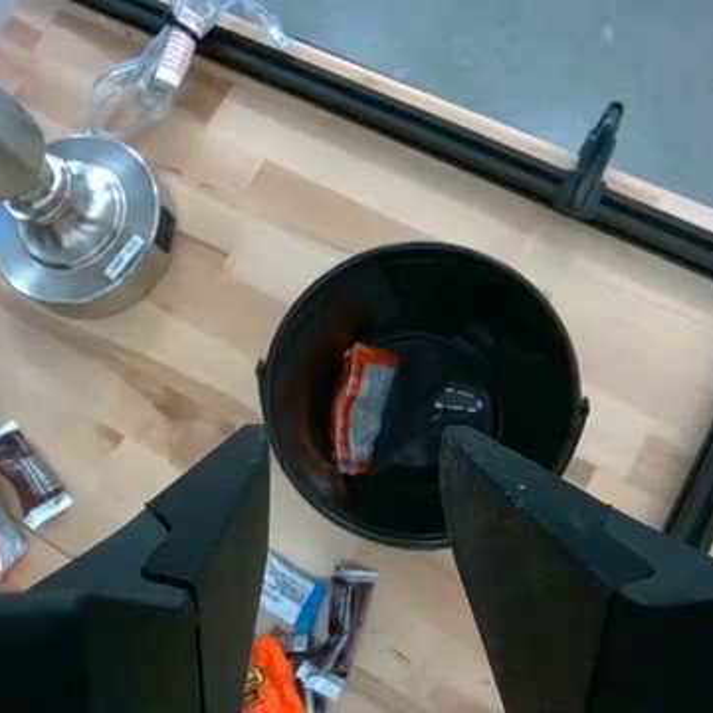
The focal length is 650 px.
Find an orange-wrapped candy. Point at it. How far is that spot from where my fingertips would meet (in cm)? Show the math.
Where the fingertips would meet: pixel (376, 463), depth ≈ 10.9 cm
Orange-wrapped candy: pixel (363, 405), depth ≈ 40.5 cm
Forward = object depth - fingertip depth = 40.5 - 10.9 = 29.6 cm
Right of the fingertips ≈ 2.1 cm
Down from the fingertips ≈ 1.4 cm
Distance = sqrt(forward^2 + right^2 + down^2) = sqrt(29.6^2 + 2.1^2 + 1.4^2) = 29.7 cm
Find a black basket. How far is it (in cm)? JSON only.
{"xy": [424, 397], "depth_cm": 41.5}
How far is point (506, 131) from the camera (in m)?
0.45
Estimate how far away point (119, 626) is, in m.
0.04
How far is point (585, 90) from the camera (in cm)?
131.8
